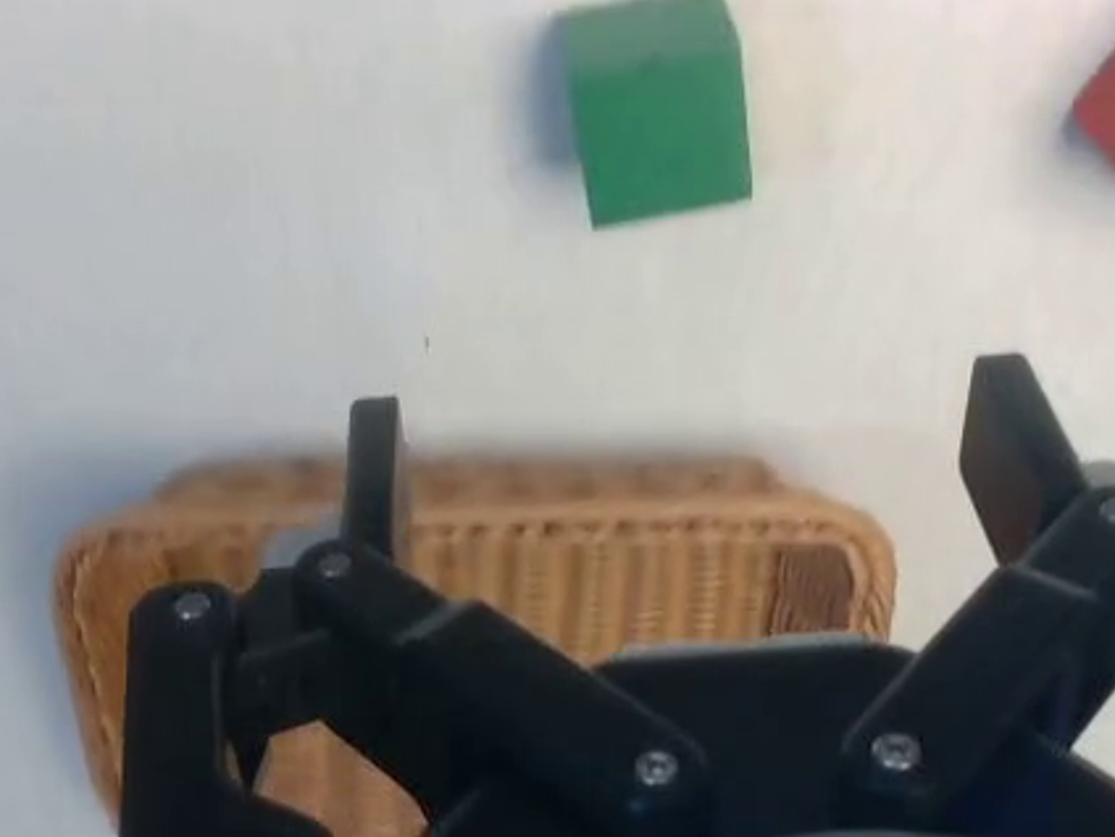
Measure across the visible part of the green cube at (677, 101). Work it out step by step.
Physical size: about 5.0 cm
Opposite edges: (571, 119), (743, 91)
Apparent size = sqrt((743 - 571)^2 + (119 - 91)^2) = 174 px
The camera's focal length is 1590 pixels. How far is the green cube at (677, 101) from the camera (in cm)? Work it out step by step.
Depth = focal length * physical size / apparent size = 1590 * 5.0 / 174 = 45.7 cm
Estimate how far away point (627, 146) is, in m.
0.48
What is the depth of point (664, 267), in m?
0.56
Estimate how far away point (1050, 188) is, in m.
0.54
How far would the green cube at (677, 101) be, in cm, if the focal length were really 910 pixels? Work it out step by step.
Depth = focal length * physical size / apparent size = 910 * 5.0 / 174 = 26.1 cm
